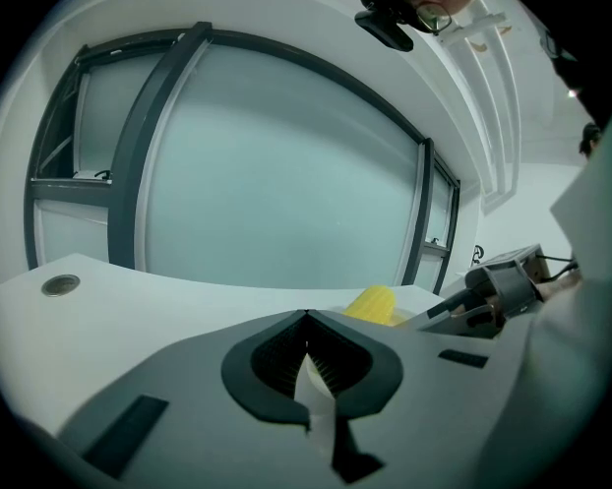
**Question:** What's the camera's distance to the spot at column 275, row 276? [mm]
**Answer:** I'd say 631 millimetres.

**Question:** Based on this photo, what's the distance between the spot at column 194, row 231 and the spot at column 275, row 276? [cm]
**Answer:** That's roughly 37.3 centimetres.

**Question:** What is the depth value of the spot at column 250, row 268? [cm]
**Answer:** Somewhere near 58.1 centimetres.

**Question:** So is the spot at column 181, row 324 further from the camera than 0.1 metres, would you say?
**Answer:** Yes

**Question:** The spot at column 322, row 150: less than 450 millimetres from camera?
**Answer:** No

